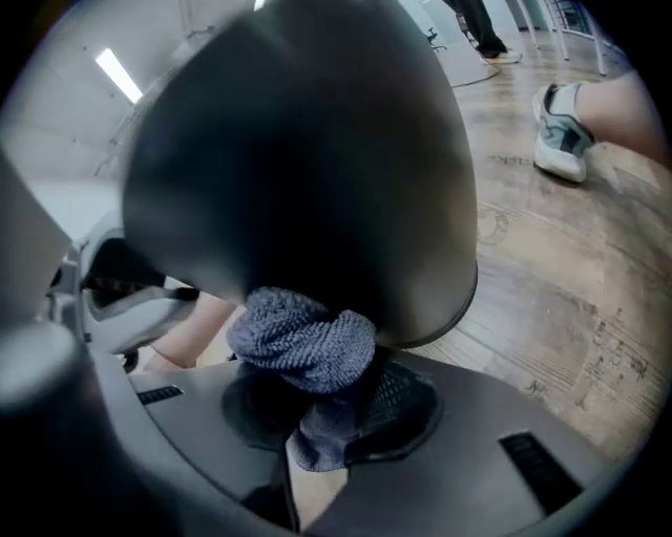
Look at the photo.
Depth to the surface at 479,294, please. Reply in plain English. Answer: Roughly 6.0 inches from the viewpoint.
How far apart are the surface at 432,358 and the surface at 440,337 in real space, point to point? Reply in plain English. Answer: Best guess: 1.1 inches.
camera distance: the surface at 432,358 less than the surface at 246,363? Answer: No.
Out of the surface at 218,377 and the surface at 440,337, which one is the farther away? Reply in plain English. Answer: The surface at 440,337.
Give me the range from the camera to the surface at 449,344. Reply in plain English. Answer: Around 6.0 inches.
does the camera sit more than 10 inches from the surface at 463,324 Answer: No.
